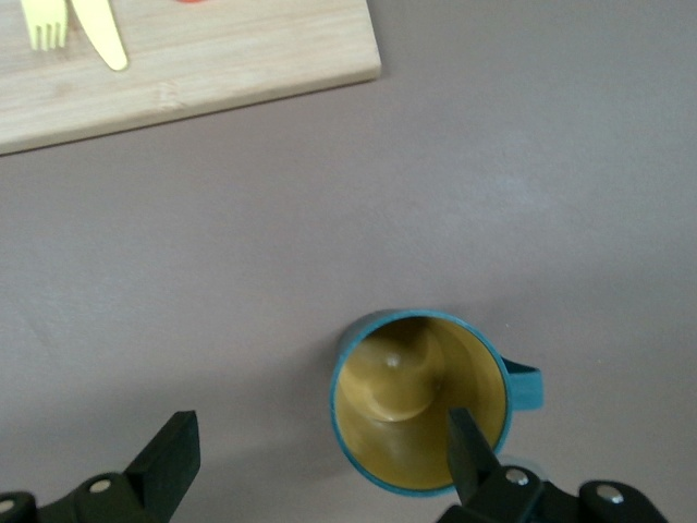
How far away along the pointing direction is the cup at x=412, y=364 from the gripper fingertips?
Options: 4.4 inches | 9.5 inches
4.4 inches

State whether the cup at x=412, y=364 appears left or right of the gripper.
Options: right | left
right

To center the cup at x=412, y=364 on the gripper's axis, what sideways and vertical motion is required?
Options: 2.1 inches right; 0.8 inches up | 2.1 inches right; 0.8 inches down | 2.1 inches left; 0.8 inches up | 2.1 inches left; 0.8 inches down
2.1 inches right; 0.8 inches down

